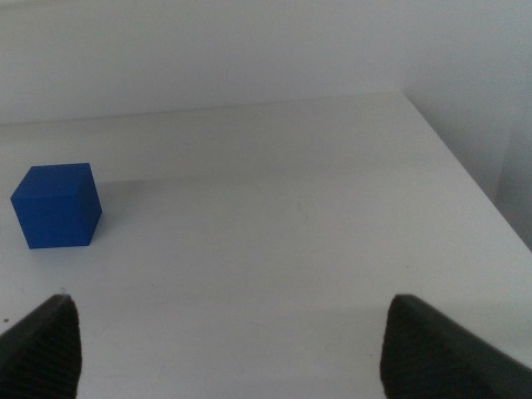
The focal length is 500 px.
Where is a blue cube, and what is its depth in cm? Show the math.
Location: (53, 198)
Edges: (15, 208), (99, 203)
Size in the image = sqrt((99 - 15)^2 + (208 - 203)^2) = 84 px
Actual size ≈ 7.1 cm
Distance from the camera = focal length * actual size / size in the image = 500 * 7.1 / 84 = 42.3 cm
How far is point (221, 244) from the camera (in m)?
0.402
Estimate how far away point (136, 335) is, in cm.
32.8
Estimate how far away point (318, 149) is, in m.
0.527
